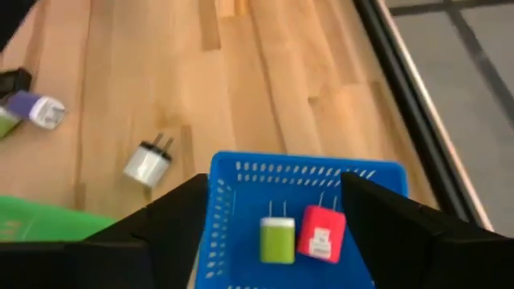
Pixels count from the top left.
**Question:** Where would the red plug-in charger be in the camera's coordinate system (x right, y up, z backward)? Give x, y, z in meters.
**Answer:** (0.056, -0.067, -0.213)

